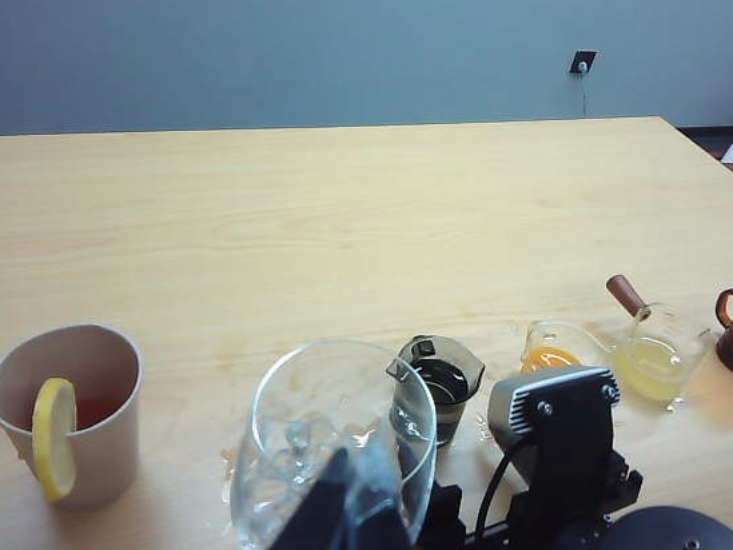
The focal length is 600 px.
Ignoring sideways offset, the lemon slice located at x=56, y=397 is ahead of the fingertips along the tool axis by 5.9 in.
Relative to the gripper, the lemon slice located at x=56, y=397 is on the left.
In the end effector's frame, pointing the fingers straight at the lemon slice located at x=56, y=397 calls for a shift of 6.4 in left and 5.1 in down.
